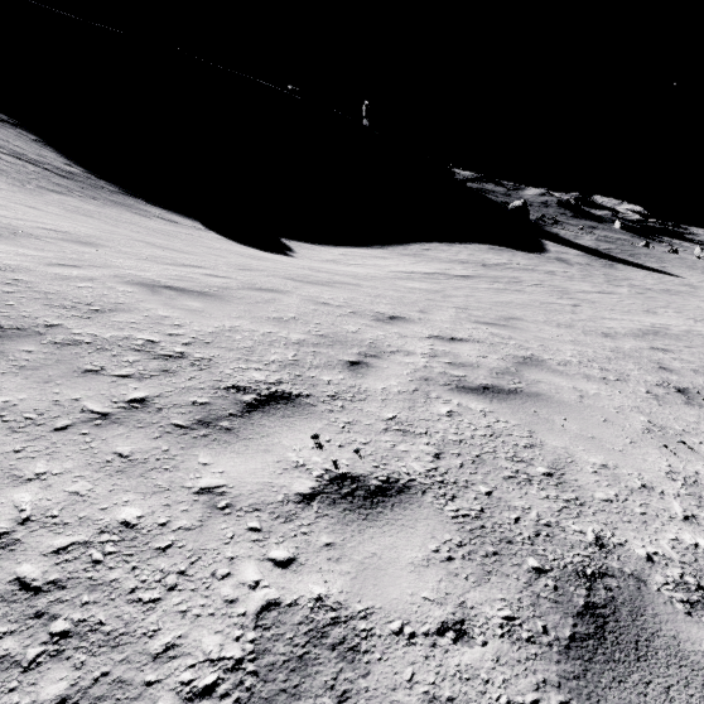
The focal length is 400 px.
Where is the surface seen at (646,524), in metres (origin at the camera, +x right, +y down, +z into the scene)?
(1.76, 1.02, 2.50)

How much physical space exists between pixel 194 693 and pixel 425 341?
4813 mm

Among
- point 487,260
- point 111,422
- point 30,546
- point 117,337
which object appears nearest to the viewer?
point 30,546

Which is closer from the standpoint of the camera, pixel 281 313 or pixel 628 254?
pixel 281 313

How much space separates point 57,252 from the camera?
6016 mm

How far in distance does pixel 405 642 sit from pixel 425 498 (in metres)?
0.83

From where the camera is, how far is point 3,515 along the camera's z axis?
157 centimetres

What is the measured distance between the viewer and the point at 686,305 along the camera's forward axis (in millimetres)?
20495

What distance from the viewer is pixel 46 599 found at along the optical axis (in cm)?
134

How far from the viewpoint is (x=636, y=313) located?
15.3 metres

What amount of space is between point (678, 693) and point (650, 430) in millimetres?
3010

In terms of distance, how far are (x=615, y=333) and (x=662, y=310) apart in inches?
403

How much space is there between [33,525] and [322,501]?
118 centimetres

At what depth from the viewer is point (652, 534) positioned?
2.42 metres

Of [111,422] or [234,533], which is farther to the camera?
[111,422]

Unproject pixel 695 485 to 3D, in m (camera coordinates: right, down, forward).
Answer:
(2.57, 0.99, 3.12)

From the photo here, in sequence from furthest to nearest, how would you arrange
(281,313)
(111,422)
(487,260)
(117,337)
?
(487,260)
(281,313)
(117,337)
(111,422)

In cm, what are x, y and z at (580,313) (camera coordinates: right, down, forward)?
(723, -125, 1283)

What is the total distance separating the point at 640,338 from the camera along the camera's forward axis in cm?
967

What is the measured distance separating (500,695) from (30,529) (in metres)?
1.77

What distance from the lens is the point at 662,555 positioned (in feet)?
7.41

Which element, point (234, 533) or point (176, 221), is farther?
point (176, 221)

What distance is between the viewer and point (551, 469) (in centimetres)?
286
